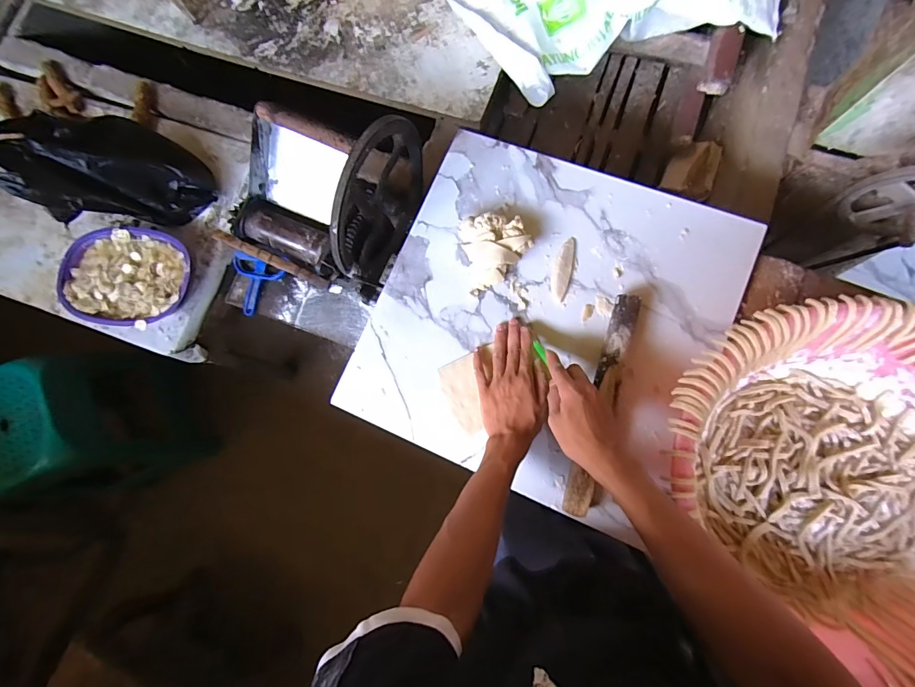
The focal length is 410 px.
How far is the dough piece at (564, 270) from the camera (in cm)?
61.7
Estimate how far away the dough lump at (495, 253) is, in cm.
61.8
